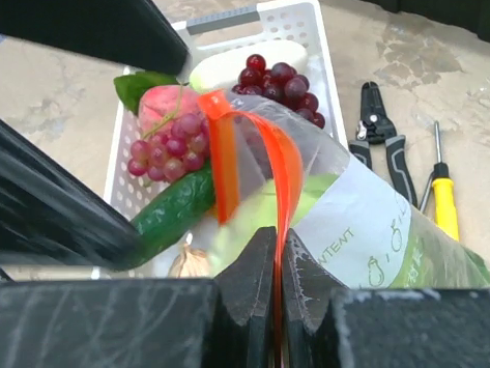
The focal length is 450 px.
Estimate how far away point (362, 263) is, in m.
0.153
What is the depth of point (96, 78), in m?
0.593
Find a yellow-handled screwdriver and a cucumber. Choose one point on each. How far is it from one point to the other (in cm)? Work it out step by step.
Yellow-handled screwdriver: pixel (441, 184), depth ≈ 39.8 cm
Cucumber: pixel (176, 209), depth ≈ 37.4 cm
Difference in the image plane ≈ 23.0 cm
Depth difference = 39.8 - 37.4 = 2.4 cm
Total distance = sqrt(difference in the image plane^2 + depth difference^2) = sqrt(23.0^2 + 2.4^2) = 23.1 cm
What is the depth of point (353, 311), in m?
0.033
